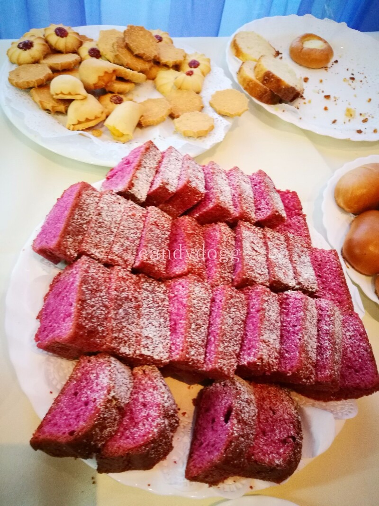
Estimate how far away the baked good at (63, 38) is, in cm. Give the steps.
Opposite edges: (45, 39), (81, 39)
Physical size ≈ 5.2 cm
Apparent size = 81 − 45 = 36 px
Focal length ≈ 390 px
Distance = focal length × physical size / apparent size = 390 × 5.2 / 36 = 56.3 cm
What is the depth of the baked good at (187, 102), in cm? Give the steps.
Opposite edges: (170, 106), (201, 97)
Physical size ≈ 4.7 cm
Apparent size = √((201 − 170)² + (106 − 97)²) = 32 px
Distance = focal length × physical size / apparent size = 390 × 4.7 / 32 = 57.3 cm
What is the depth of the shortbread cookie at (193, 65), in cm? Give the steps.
Opposite edges: (181, 64), (210, 70)
Physical size ≈ 4.6 cm
Apparent size = √((210 − 181)² + (70 − 64)²) = 30 px
Distance = focal length × physical size / apparent size = 390 × 4.6 / 30 = 59.8 cm
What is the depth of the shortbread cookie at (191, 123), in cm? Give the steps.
Opposite edges: (174, 124), (214, 124)
Physical size ≈ 5.7 cm
Apparent size = 214 − 174 = 40 px
Distance = focal length × physical size / apparent size = 390 × 5.7 / 40 = 55.6 cm
